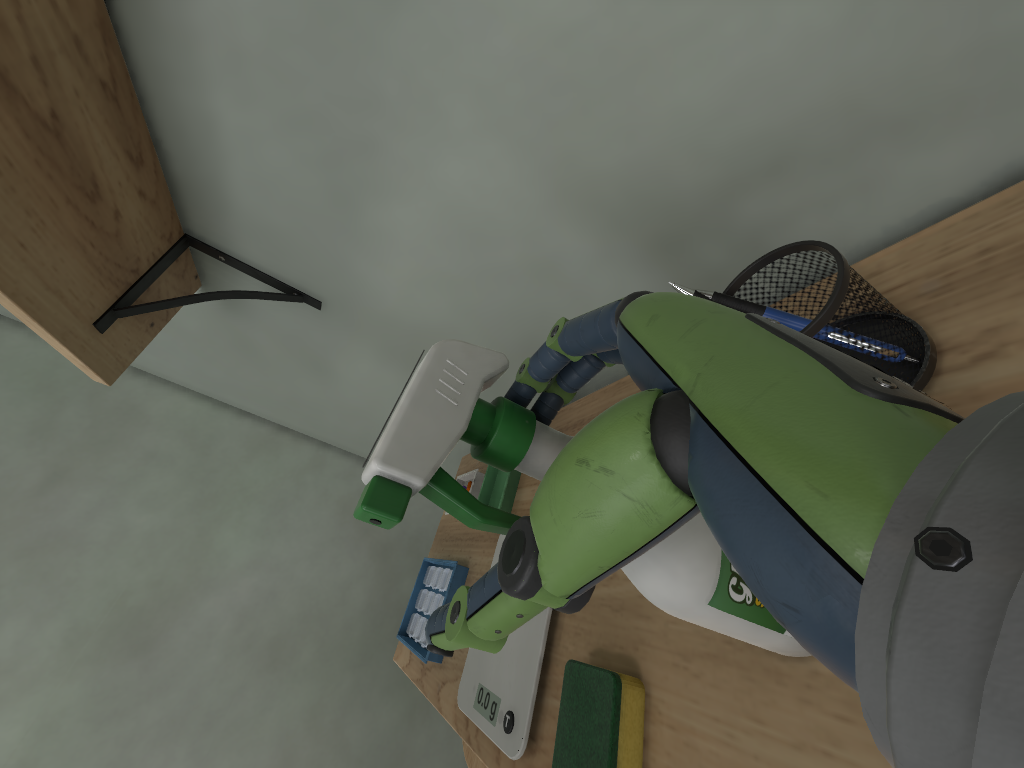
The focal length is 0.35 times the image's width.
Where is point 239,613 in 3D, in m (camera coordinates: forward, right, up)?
(1.095, -0.766, -0.645)

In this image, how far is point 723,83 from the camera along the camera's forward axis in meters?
0.250

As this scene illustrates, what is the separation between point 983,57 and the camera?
21.2 centimetres

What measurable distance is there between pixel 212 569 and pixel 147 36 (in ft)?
4.094

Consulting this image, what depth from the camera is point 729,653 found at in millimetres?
262

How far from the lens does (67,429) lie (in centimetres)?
105.7

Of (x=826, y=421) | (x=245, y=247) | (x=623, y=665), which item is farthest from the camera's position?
(x=245, y=247)

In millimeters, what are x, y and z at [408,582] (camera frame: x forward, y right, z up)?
(1320, -350, -672)

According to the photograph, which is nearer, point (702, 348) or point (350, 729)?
point (702, 348)

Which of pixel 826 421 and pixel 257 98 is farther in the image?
pixel 257 98

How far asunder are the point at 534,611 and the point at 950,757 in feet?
0.291

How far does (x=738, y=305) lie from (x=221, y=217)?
0.585 m

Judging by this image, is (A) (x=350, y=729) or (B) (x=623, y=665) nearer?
(B) (x=623, y=665)

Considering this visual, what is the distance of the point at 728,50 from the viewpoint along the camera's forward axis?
237mm

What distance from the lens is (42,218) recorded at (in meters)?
0.339

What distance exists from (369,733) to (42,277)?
1364 mm

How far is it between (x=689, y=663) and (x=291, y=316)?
2.296 feet

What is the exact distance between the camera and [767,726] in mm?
227

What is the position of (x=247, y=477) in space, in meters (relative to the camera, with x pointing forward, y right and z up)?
(1.208, -0.820, -0.290)

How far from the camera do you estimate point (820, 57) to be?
22.9 cm

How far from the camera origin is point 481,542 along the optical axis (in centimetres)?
67.9

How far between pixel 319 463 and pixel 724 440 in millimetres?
1449

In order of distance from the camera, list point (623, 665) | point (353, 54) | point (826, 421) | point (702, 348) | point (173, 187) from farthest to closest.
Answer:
point (173, 187), point (623, 665), point (353, 54), point (702, 348), point (826, 421)
